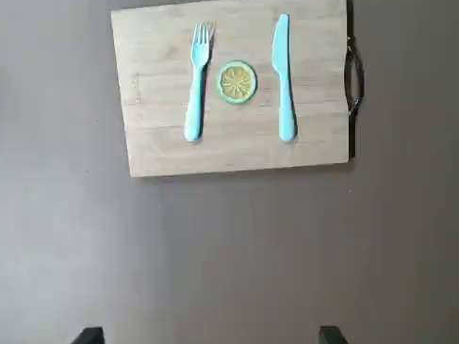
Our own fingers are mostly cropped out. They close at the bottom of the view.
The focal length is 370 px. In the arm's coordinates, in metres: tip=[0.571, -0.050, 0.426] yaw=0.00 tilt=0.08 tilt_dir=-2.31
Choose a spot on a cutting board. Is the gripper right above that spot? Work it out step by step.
Cutting board: pixel (235, 149)
Spot straight below the gripper: (244, 190)
Error right in the image ≈ -0.014 m
Error up in the image ≈ 0.064 m
Image right, in the arm's axes = (cos(yaw), sin(yaw)) = (cos(0.00), sin(0.00)) = (1.000, 0.000)
Image up, in the arm's axes = (-sin(yaw), cos(yaw)) = (0.000, 1.000)
Move = error right · image right + error up · image up = -0.014 · (1.000, 0.000) + 0.064 · (0.000, 1.000) = (-0.014, 0.064) m
Target = tip + move = (0.571, -0.050) + (-0.014, 0.064) = (0.557, 0.014) m
Distance to move = √((-0.014)² + 0.064²) = 0.066 m
Lined up (within 0.02 m)? 0.066 ≥ 0.02, so no
